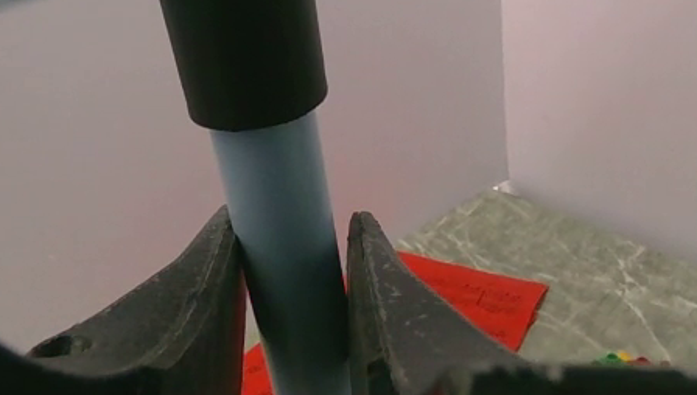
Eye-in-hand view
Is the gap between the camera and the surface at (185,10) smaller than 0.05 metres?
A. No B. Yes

A.

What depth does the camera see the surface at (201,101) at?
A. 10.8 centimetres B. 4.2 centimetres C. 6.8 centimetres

A.

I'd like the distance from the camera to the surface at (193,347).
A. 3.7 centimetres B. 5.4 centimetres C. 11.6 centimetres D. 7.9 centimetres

D.

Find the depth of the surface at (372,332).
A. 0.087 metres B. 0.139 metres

A.

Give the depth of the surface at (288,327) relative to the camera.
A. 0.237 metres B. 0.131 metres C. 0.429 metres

B.

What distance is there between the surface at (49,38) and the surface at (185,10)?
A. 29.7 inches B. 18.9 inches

B.

